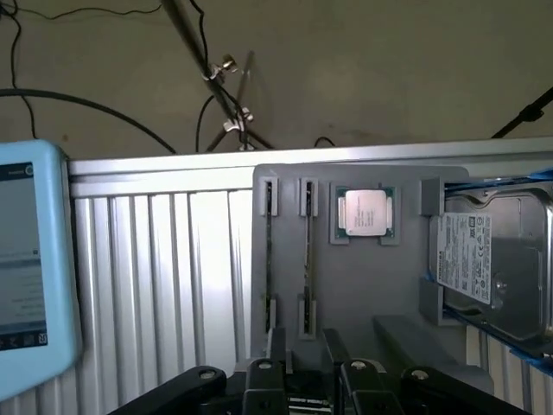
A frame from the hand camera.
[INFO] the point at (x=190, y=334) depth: 334 mm
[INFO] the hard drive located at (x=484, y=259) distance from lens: 232 mm
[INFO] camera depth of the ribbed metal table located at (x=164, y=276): 336 mm
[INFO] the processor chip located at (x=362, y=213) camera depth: 310 mm
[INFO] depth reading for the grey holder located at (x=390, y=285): 323 mm
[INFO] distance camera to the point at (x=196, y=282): 336 mm
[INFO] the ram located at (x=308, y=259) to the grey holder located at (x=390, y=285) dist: 83 mm
